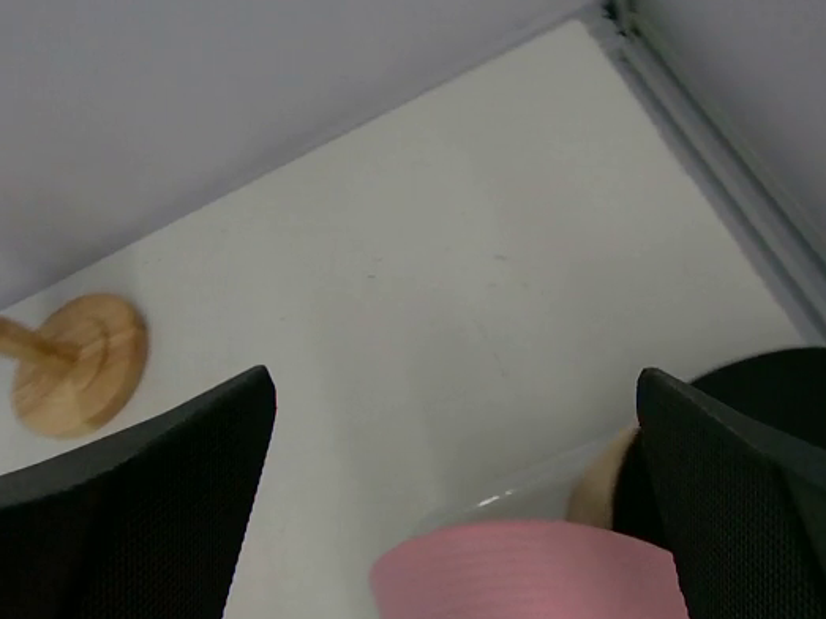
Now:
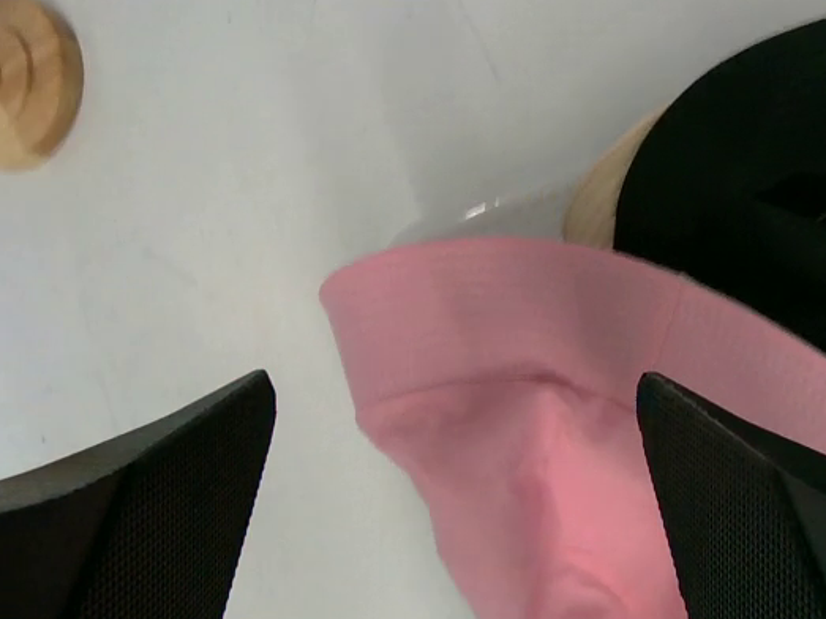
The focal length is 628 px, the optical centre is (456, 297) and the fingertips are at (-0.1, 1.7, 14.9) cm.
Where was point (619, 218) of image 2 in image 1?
[615, 509]
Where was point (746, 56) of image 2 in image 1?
[712, 376]
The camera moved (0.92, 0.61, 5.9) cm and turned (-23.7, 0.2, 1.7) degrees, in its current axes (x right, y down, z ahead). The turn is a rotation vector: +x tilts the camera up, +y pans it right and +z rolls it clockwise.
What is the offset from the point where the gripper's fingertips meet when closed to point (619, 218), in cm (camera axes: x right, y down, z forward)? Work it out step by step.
Same point in image 1: (615, 509)
Lens distortion: small, but there's too little parallax to triangulate reliably
Estimated depth ≈ 29.4 cm
Right of the camera = (x - centre x) × depth / focal length = (619 - 456) × 29.4 / 628 = 7.6 cm
Down from the camera = (y - centre y) × depth / focal length = (218 - 297) × 29.4 / 628 = -3.7 cm
Offset = (right, down, depth) - fingertips = (7.6, -3.7, 29.4) - (-0.1, 1.7, 14.9) = (7.7, -5.4, 14.5) cm
Would closing now pinch that exact spot? no
